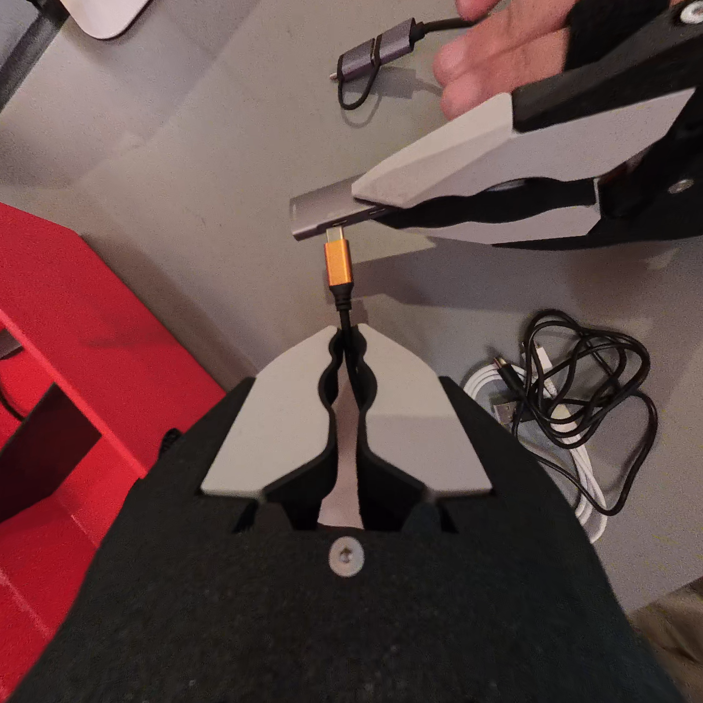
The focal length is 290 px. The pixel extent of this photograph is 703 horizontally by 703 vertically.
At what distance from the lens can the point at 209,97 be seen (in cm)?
21.2

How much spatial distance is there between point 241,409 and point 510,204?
133 mm

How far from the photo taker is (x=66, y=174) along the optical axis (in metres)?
0.238

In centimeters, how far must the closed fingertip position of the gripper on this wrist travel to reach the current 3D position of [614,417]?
17.2

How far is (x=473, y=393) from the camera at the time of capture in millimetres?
189

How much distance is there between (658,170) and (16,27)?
0.445 m

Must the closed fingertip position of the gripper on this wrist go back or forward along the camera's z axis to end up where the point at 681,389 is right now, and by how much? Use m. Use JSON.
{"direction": "forward", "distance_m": 0.029}

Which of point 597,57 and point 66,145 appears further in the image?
point 66,145

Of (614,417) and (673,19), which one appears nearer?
(673,19)

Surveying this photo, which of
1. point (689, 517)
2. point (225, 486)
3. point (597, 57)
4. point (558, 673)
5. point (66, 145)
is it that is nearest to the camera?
point (558, 673)

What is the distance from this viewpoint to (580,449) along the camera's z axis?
0.585 feet

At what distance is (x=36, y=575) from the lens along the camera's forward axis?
0.720ft

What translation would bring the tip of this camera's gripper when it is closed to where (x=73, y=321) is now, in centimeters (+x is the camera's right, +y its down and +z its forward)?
(-14.4, -0.6, 1.1)

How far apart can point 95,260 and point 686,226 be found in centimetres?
33.9

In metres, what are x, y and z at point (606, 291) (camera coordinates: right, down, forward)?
(0.151, -0.036, 0.175)

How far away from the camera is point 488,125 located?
9.1cm

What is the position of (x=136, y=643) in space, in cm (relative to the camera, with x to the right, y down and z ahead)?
(-2.9, 4.0, 4.0)

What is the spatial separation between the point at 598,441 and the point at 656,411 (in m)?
0.035

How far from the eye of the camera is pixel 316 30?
0.196 metres

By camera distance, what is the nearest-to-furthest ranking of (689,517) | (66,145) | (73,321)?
(73,321) < (689,517) < (66,145)

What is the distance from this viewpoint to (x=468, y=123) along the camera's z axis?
9.5cm

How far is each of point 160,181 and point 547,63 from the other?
248mm

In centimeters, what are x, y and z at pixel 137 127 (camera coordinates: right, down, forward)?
(-16.2, -17.0, 22.4)

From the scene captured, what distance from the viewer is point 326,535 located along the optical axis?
0.170ft

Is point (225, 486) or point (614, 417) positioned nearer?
point (225, 486)

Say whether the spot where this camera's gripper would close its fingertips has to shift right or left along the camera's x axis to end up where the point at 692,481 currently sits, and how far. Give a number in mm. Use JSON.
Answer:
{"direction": "right", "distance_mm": 202}

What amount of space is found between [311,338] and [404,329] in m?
0.099
